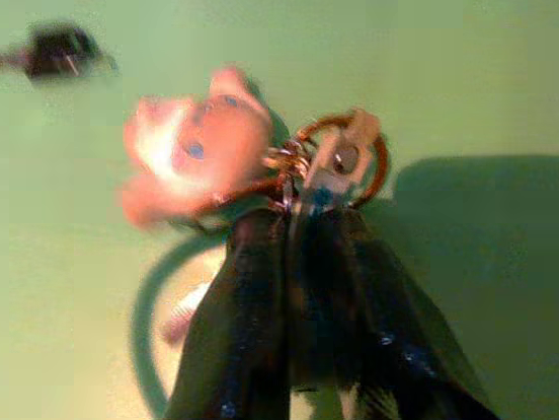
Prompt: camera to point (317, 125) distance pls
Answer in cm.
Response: 10.9

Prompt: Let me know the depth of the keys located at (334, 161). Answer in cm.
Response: 10.0

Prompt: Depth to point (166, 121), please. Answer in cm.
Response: 10.9

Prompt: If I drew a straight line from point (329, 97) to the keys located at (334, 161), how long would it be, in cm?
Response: 2.4

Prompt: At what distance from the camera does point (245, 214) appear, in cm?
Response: 9.8

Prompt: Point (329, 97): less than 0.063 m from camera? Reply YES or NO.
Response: NO

